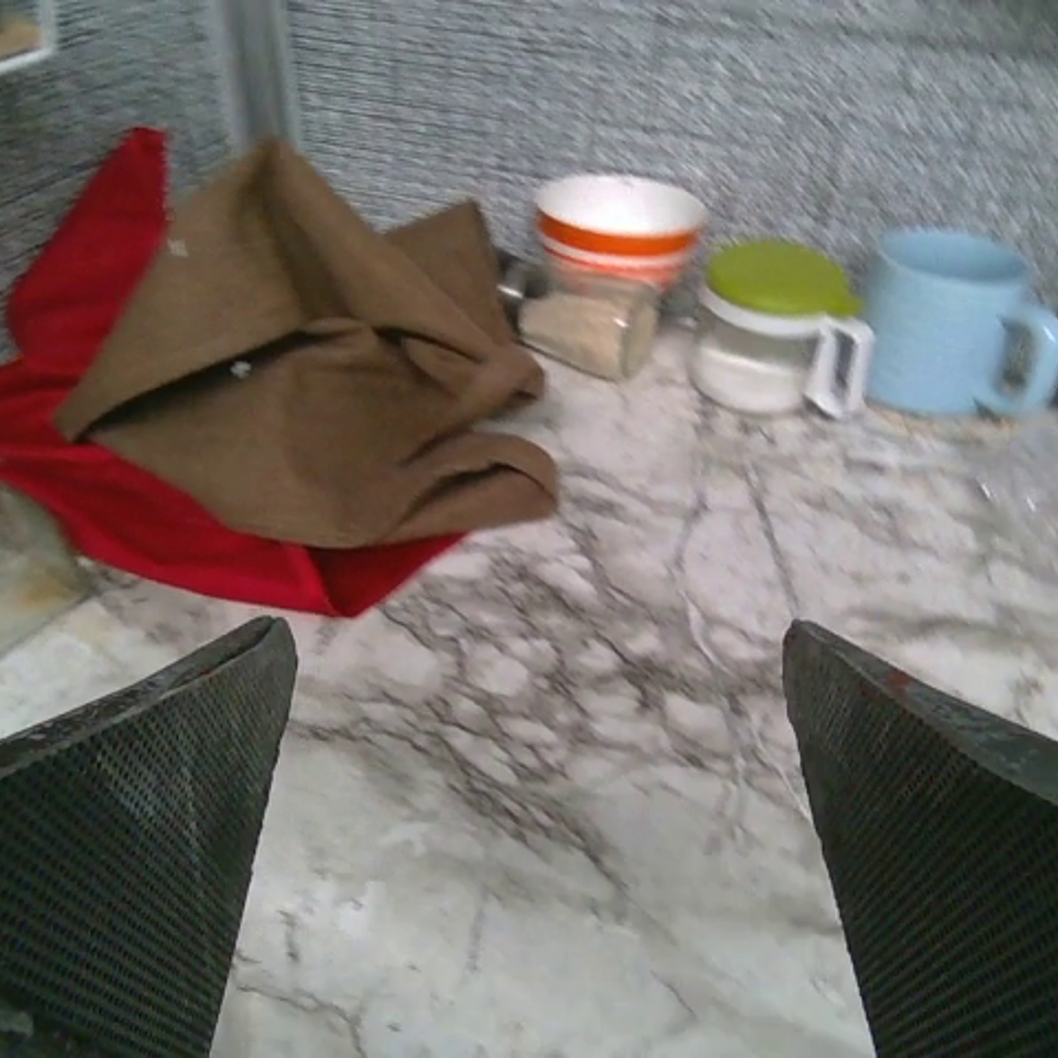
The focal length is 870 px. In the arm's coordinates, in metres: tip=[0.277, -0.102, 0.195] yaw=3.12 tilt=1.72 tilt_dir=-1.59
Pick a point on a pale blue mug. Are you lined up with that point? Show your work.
Pale blue mug: at (948, 303)
Spot straight below the gripper: (487, 1031)
Offset right in the picture ≈ 0.245 m
Offset up in the picture ≈ 0.352 m
Picture right, in the arm's axes = (cos(yaw), sin(yaw)) = (cos(3.12), sin(3.12)) = (-1.000, 0.022)
Picture up, in the arm's axes = (-sin(yaw), cos(yaw)) = (-0.022, -1.000)
Move = offset right · picture right + offset up · picture up = 0.245 · (-1.000, 0.022) + 0.352 · (-0.022, -1.000) = (-0.253, -0.347) m
Target = tip + move = (0.277, -0.102) + (-0.253, -0.347) = (0.024, -0.449) m
Distance to move = √((-0.253)² + (-0.347)²) = 0.429 m
Lined up (within 0.02 m)? 0.429 ≥ 0.02, so no
